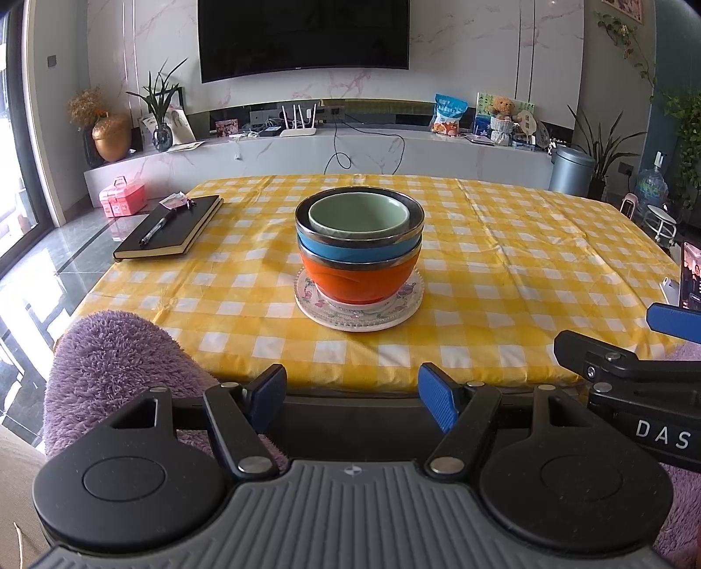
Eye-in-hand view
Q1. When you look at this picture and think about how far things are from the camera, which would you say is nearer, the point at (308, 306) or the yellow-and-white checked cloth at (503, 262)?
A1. point at (308, 306)

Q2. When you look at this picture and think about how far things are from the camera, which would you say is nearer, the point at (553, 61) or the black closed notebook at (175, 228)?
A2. black closed notebook at (175, 228)

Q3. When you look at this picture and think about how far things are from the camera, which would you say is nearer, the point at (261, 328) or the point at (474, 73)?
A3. point at (261, 328)

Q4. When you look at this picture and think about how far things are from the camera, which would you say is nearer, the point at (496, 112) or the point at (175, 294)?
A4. point at (175, 294)

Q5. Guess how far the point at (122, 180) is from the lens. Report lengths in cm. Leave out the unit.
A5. 165

